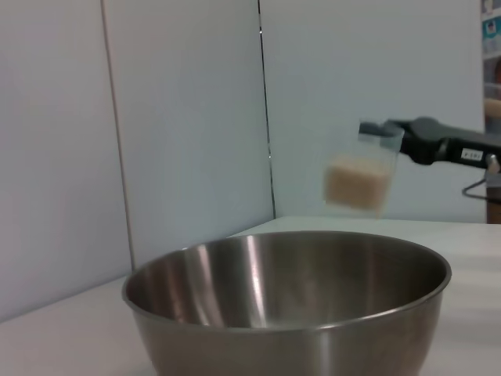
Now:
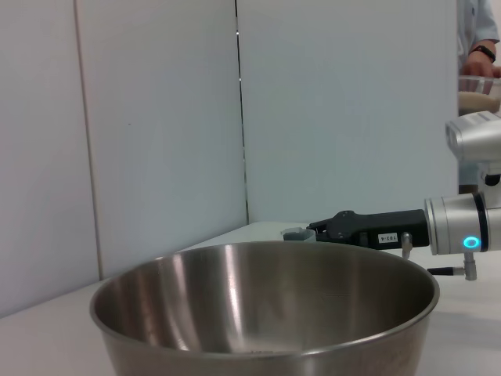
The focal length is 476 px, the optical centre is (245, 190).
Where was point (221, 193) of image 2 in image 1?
[246, 188]
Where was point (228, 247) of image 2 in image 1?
[250, 237]
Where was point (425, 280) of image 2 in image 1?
[436, 262]
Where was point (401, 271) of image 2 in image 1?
[413, 255]
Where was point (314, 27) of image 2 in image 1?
[333, 21]
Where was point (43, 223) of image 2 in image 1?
[77, 219]
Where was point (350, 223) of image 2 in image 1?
moved
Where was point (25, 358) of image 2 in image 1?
[63, 344]
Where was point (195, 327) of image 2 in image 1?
[220, 312]
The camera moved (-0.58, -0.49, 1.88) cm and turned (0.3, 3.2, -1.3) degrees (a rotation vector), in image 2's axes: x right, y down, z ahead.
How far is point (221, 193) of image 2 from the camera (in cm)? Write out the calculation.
Same point in image 1: (246, 188)
Lens distortion: small
With the camera's turn undone = (246, 188) rotated by (-0.3, -3.2, 1.3) degrees = (219, 190)
Shift in y = 190 - 193 = -3 px, too small to triangulate
Estimated depth ≈ 89.9 cm
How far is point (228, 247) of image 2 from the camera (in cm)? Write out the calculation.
Same point in image 1: (250, 237)
Lens distortion: small
With the camera's turn undone = (250, 237) rotated by (-0.3, -3.2, 1.3) degrees = (222, 239)
Shift in y = 239 - 247 = -8 px, too small to triangulate
Estimated depth ≈ 43.3 cm
